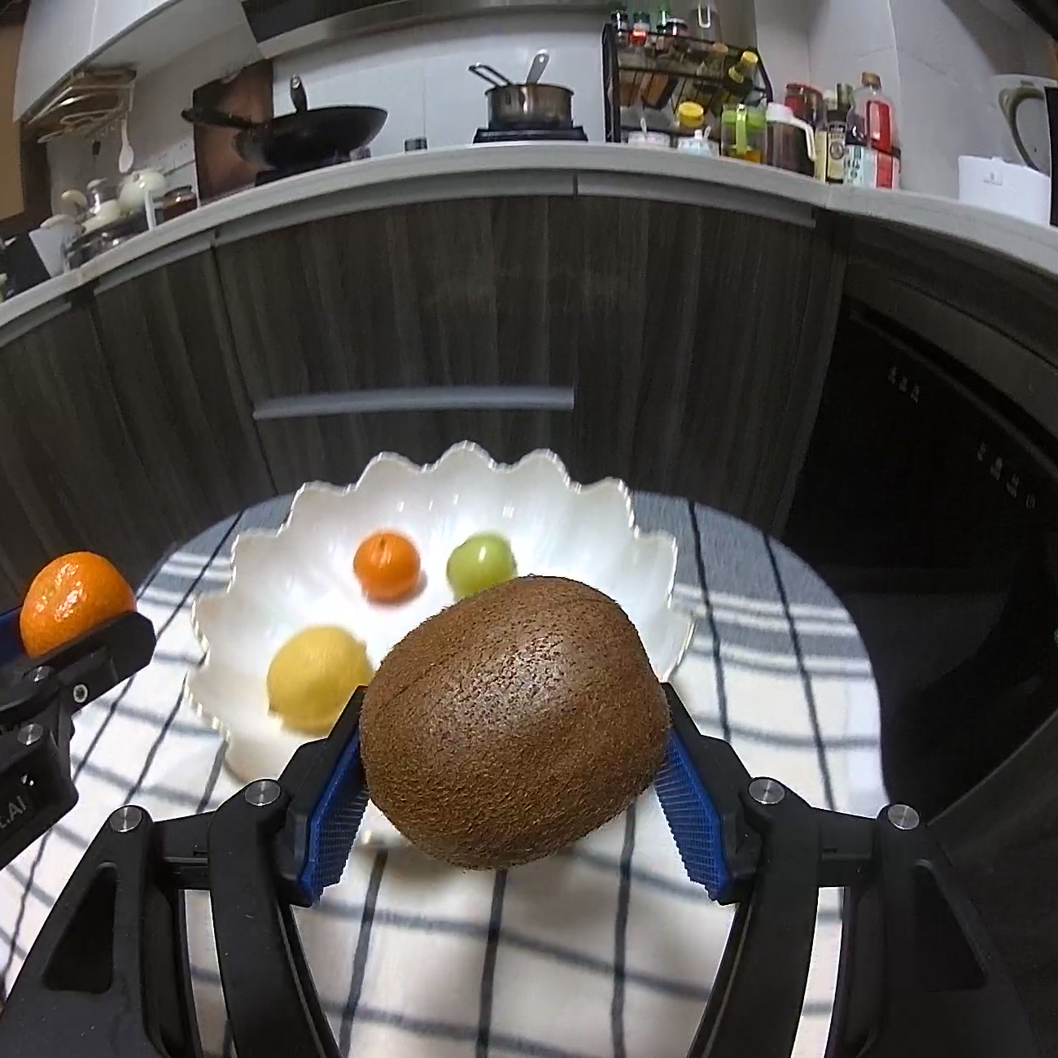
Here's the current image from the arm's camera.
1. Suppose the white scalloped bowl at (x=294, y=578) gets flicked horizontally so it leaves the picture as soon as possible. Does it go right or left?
left
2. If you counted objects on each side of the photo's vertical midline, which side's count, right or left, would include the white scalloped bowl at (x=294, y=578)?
left
